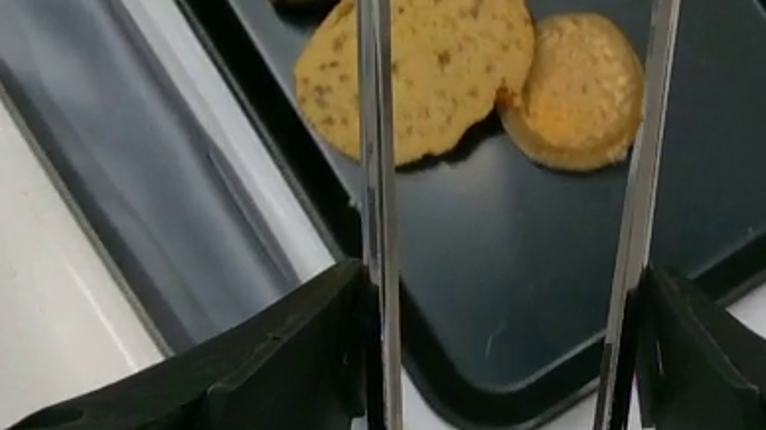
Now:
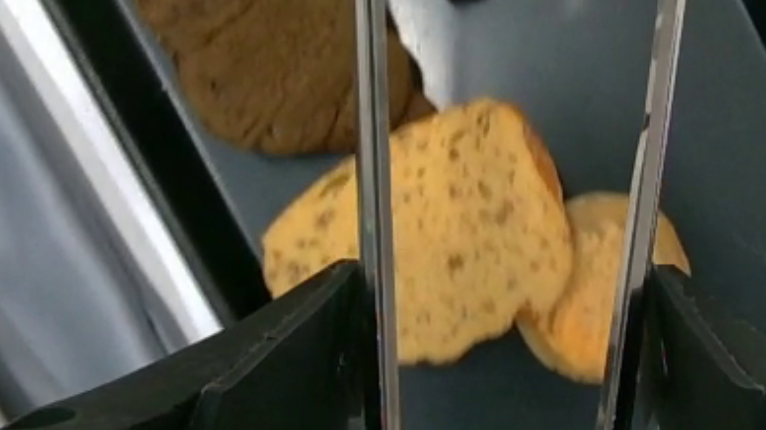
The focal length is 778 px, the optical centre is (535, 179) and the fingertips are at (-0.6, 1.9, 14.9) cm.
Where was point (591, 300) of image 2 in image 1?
[557, 86]
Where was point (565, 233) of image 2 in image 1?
[526, 16]
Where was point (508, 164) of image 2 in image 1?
out of view
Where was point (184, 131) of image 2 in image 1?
out of view
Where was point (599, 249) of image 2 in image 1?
[559, 43]
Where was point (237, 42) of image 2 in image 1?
out of view
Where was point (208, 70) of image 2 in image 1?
out of view
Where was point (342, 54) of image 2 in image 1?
out of view
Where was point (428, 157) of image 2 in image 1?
out of view
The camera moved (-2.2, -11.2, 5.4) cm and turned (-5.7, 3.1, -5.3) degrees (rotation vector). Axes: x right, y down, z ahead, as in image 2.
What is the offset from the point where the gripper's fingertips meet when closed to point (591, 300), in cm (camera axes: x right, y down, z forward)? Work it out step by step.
Same point in image 1: (557, 86)
Lens distortion: small
Without the rotation = (557, 86) rotated by (5.7, -3.1, 5.3) degrees = (527, 7)
Parallax in y = 7 - 300 = -293 px
Pixels from centre = 7 - 179 = -172 px
Depth = (focal length × move down - pixels from centre × move ahead) / parallax = (778 × (-11.2) - (-172) × 5.4) / (-293) = (-8713.6 - (-928.8)) / (-293) = -7784.8 / (-293) = 26.6 cm
Right of the camera = (x - centre x) × depth / focal length = (591 - 535) × 26.6 / 778 = 1.9 cm
Down from the camera = (y - centre y) × depth / focal length = (300 - 179) × 26.6 / 778 = 4.1 cm
From the fingertips = (right, down, depth) - fingertips = (1.9, 4.1, 26.6) - (-0.6, 1.9, 14.9) = (2.5, 2.2, 11.7) cm
Between the fingers? no
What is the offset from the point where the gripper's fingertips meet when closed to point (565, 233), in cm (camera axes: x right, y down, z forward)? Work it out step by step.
Same point in image 1: (526, 16)
Lens distortion: small
Without the rotation = (526, 16) rotated by (5.7, -3.1, 5.3) degrees = (502, -69)
Parallax in y = -69 - 233 = -302 px
Pixels from centre = -69 - 179 = -248 px
Depth = (focal length × move down - pixels from centre × move ahead) / parallax = (778 × (-11.2) - (-248) × 5.4) / (-302) = (-8713.6 - (-1339.2)) / (-302) = -7374.4 / (-302) = 24.4 cm
Right of the camera = (x - centre x) × depth / focal length = (565 - 535) × 24.4 / 778 = 0.9 cm
Down from the camera = (y - centre y) × depth / focal length = (233 - 179) × 24.4 / 778 = 1.7 cm
From the fingertips = (right, down, depth) - fingertips = (0.9, 1.7, 24.4) - (-0.6, 1.9, 14.9) = (1.5, -0.2, 9.5) cm
Between the fingers? no
